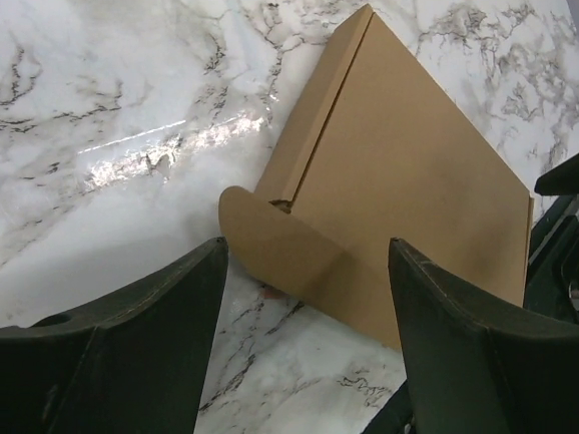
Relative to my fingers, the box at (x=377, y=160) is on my right.
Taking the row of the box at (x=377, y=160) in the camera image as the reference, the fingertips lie below it.
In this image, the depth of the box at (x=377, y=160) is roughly 19.9 centimetres.
